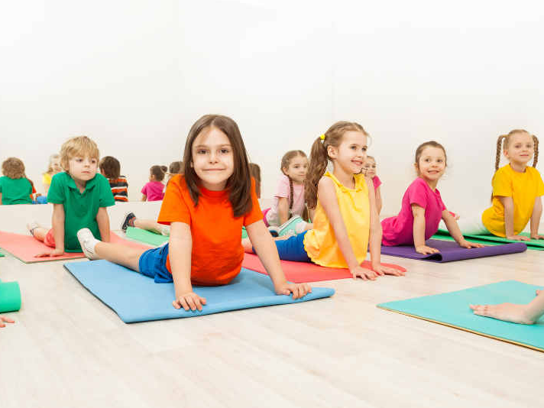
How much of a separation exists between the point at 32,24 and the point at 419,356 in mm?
5315

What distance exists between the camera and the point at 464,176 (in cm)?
580

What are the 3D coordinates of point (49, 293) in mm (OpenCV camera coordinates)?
(-919, 367, 1992)

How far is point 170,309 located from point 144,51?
4.54 m

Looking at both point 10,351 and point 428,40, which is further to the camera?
point 428,40

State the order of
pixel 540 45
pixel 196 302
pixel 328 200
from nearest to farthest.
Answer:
pixel 196 302
pixel 328 200
pixel 540 45

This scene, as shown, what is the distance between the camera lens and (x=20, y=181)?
4820mm

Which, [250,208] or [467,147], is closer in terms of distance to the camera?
[250,208]

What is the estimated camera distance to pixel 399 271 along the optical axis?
2329mm

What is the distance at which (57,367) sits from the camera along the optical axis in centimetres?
116

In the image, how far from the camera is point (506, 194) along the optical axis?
3.64m

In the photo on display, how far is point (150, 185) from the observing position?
5.41 meters

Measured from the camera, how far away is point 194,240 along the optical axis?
1897 mm

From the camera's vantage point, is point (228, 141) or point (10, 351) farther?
point (228, 141)

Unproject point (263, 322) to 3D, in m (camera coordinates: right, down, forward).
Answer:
(-0.03, 0.38, 1.53)

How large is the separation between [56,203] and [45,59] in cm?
278

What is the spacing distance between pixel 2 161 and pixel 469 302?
15.2ft

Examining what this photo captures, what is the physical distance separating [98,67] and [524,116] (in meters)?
4.65

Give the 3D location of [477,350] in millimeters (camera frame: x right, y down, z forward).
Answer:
(539, 383, 1252)

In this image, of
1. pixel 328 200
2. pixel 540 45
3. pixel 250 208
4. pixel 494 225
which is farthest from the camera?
pixel 540 45

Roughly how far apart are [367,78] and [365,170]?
3097 millimetres

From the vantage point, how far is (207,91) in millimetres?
5853

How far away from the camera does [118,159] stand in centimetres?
529
